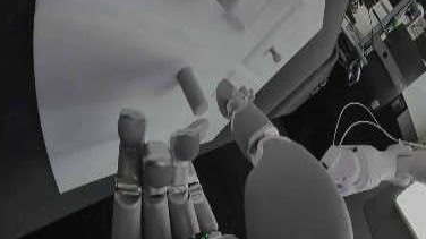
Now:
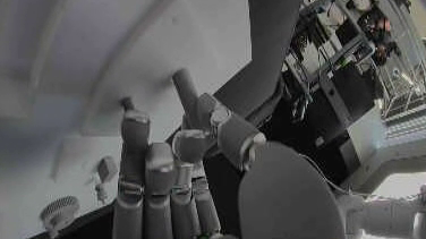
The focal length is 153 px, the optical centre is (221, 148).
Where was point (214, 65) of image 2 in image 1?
[304, 32]
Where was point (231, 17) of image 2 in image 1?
[317, 7]
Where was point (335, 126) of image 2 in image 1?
[390, 89]
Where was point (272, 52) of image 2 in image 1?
[333, 22]
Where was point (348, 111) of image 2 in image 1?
[401, 74]
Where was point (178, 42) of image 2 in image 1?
[297, 20]
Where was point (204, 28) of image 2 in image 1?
[306, 13]
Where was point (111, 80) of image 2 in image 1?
[270, 36]
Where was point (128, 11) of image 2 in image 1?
[287, 7]
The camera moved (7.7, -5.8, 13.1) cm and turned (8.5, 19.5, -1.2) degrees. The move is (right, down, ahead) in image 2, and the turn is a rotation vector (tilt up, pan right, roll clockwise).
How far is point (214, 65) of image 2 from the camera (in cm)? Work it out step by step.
Same point in image 1: (304, 32)
Lens distortion: too large to triangulate
Estimated depth ≈ 16.7 cm
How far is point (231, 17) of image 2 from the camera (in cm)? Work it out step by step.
Same point in image 1: (317, 7)
Lens distortion: too large to triangulate
Estimated depth ≈ 11.7 cm
